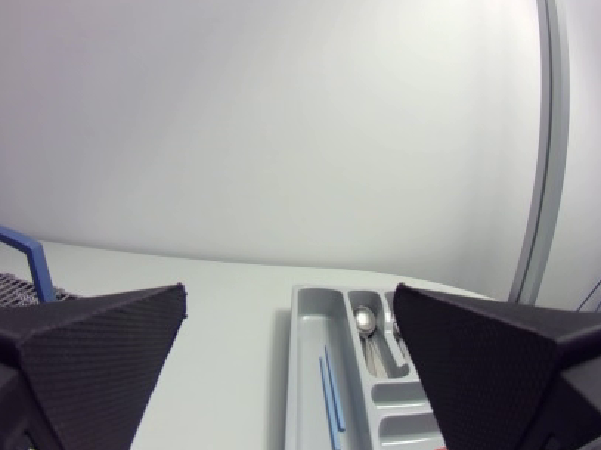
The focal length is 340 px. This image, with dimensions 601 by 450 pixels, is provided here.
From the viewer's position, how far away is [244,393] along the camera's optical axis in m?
0.38

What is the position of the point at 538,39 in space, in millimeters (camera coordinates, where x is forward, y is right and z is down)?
(690, 710, -535)

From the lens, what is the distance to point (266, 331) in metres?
0.53

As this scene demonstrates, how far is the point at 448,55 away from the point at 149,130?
30.07 inches

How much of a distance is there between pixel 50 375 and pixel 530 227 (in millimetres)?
796

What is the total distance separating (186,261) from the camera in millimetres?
779

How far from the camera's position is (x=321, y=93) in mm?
727

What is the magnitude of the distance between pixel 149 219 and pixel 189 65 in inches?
15.38

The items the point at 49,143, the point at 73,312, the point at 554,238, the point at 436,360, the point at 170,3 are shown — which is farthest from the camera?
the point at 554,238

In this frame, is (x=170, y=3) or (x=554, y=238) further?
(x=554, y=238)

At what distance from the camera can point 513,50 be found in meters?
0.70

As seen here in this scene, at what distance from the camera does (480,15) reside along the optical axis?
26.59 inches

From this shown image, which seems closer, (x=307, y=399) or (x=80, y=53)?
(x=307, y=399)

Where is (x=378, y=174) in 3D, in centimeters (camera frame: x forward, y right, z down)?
(78.5, 18.8, -11.9)

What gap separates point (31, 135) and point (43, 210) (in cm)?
22.3

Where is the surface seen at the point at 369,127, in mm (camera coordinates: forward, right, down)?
(754, 164, -227)

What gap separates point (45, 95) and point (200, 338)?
786 mm

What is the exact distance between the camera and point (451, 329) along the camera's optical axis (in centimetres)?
7.2

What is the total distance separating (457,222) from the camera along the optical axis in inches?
32.62

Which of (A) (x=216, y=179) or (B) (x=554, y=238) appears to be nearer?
(A) (x=216, y=179)

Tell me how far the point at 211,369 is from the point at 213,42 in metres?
0.68

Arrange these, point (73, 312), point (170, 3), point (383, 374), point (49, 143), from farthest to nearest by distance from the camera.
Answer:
point (49, 143)
point (170, 3)
point (383, 374)
point (73, 312)

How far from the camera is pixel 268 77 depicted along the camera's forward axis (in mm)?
710
